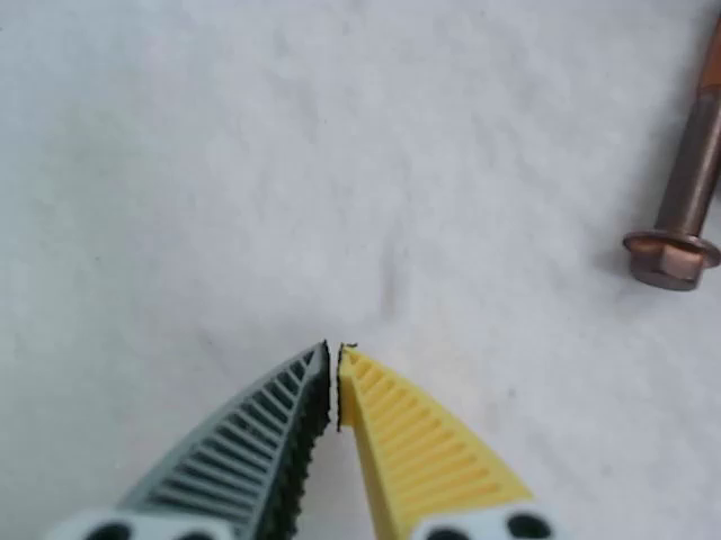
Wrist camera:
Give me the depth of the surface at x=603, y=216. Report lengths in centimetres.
Close to 14.8 cm.
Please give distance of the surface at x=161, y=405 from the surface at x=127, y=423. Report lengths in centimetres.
Roughly 1.3 cm.
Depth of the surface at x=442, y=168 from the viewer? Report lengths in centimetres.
Its depth is about 15.9 cm.
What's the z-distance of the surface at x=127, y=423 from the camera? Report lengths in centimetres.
Close to 16.7 cm.
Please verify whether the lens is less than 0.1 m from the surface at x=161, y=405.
No.
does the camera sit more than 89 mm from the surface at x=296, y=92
Yes.
